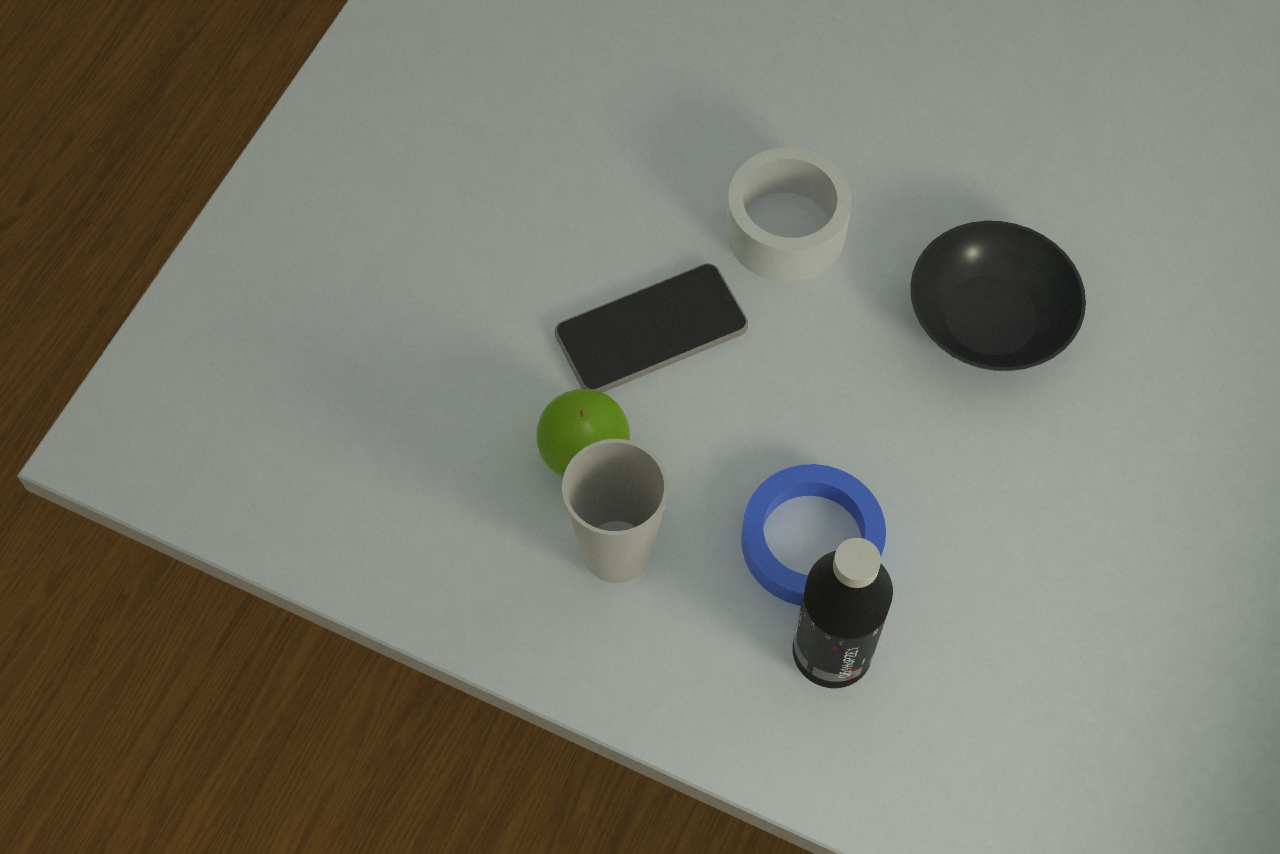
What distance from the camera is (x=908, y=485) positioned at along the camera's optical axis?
1.39 meters

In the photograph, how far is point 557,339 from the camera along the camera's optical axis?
1444 mm

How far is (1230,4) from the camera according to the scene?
1608mm

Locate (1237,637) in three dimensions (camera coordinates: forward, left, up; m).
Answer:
(1.337, -0.440, -0.155)

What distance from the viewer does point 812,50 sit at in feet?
5.20

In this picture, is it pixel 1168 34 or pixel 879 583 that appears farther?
pixel 1168 34

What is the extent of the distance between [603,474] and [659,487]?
0.05 meters

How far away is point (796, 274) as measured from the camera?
1.47 meters

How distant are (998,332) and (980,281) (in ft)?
0.16

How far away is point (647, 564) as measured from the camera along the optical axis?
4.455ft

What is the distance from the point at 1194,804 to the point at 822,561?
0.33 meters

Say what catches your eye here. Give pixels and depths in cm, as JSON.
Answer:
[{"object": "bottle", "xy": [842, 614], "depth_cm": 120.5}]

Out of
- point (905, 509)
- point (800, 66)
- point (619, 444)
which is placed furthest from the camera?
point (800, 66)

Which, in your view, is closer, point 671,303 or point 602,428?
point 602,428

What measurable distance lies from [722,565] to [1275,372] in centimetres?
47.2

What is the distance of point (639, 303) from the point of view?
4.780 ft

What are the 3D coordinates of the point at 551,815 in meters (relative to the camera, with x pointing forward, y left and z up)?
(1.959, 0.095, -0.419)

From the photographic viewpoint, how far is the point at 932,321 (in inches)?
56.81
